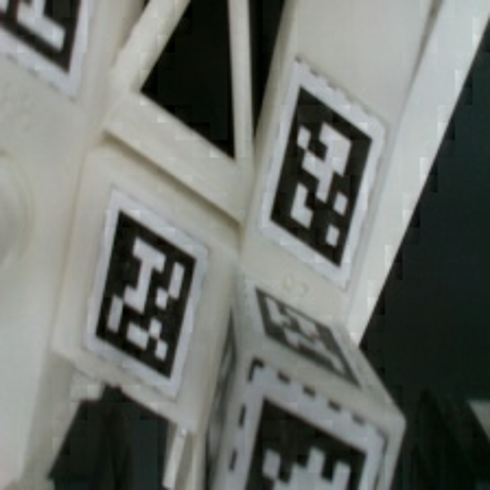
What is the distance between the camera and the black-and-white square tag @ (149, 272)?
I'd say 88 mm.

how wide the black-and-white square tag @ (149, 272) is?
Just about 25 mm.

